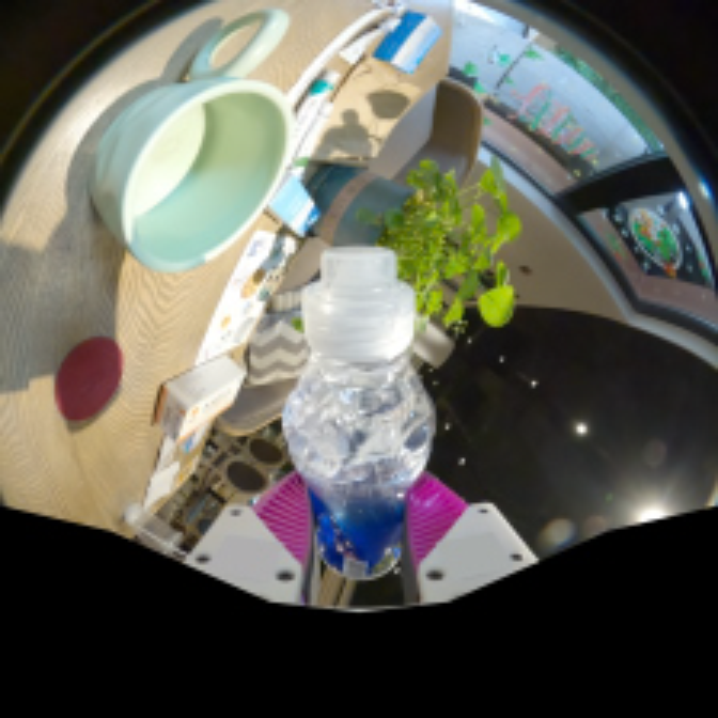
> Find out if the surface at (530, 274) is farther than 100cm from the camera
Yep
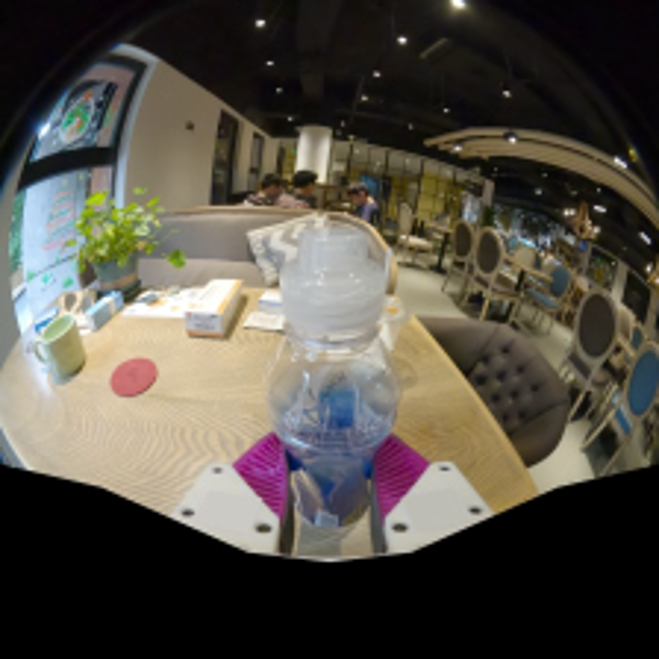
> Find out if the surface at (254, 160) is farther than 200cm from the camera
Yep
